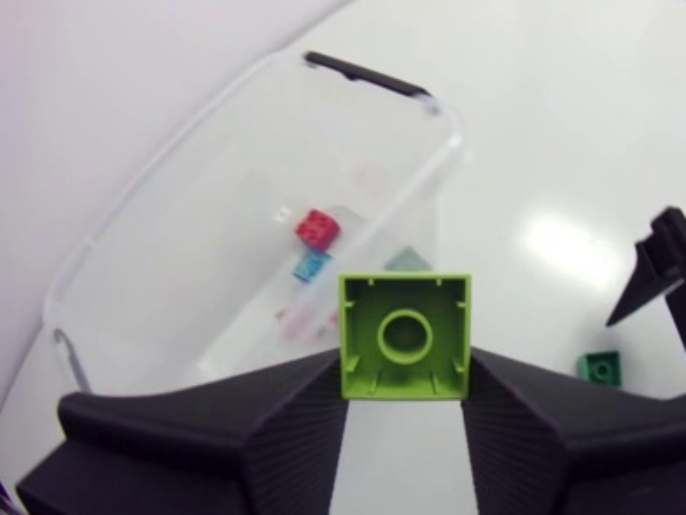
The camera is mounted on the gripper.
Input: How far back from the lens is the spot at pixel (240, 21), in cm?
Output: 53.4 cm.
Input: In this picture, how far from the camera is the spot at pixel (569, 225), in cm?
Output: 33.1 cm.
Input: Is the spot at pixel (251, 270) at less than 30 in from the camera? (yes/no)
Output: Yes.
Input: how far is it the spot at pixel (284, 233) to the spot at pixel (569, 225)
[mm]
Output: 275 mm.
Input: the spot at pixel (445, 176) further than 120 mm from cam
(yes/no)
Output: Yes.
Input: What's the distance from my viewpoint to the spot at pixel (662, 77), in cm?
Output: 37.1 cm.
